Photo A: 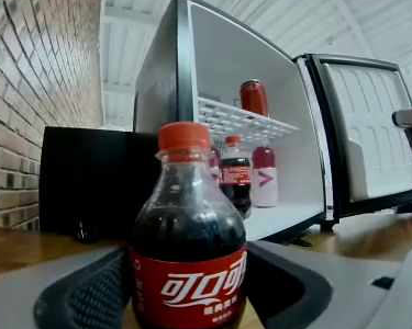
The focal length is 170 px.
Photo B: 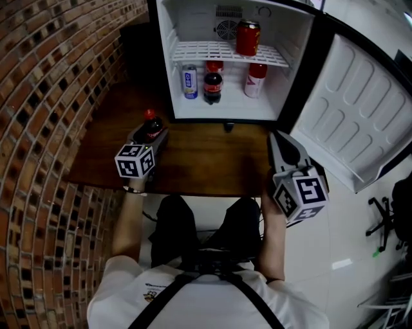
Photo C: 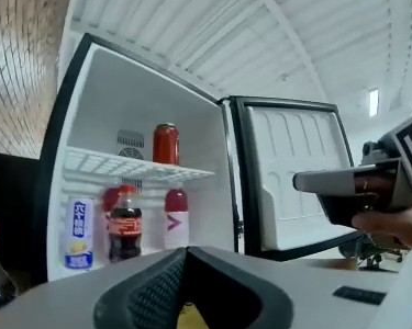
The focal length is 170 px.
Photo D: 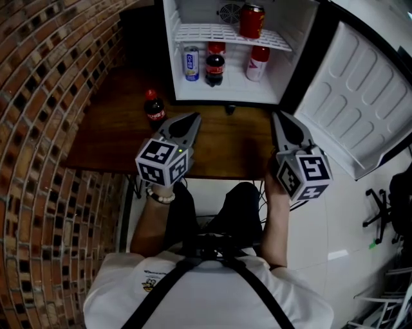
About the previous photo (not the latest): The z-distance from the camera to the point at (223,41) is 180 centimeters.
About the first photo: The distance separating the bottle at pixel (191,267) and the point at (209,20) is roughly 40 centimeters.
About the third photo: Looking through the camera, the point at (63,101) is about 17 centimeters away.
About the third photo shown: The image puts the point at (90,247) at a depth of 23 centimeters.
